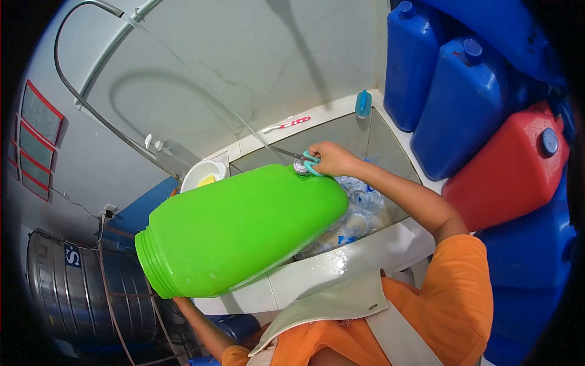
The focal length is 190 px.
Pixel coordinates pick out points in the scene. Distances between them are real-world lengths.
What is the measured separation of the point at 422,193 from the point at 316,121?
47.0 centimetres

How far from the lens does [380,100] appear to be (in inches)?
24.23

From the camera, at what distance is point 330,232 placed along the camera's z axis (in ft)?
2.937

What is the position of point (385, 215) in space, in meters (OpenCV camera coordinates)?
(0.442, 0.165, 0.860)

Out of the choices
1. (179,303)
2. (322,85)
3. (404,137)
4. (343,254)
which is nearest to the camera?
(179,303)

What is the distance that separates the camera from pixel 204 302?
0.512m

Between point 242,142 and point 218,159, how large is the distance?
4.79 inches

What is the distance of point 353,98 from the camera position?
667 millimetres

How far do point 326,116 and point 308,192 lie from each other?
40.9cm

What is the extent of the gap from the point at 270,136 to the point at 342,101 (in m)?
0.312

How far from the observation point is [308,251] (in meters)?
0.873

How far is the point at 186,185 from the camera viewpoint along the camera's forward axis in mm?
622

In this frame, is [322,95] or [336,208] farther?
[322,95]

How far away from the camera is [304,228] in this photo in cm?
32.4

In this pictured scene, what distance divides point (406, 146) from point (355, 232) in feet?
1.597

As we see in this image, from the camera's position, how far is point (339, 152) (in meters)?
0.339

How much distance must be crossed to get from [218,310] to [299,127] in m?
0.719

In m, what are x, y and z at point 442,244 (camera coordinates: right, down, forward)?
(0.218, 0.094, 0.208)

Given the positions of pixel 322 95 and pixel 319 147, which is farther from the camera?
pixel 322 95

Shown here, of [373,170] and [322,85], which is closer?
[373,170]

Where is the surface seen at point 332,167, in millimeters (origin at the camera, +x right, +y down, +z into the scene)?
(65, -27, 345)

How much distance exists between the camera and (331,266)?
0.462 m

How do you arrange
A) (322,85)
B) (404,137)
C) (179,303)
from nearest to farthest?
(179,303) < (404,137) < (322,85)
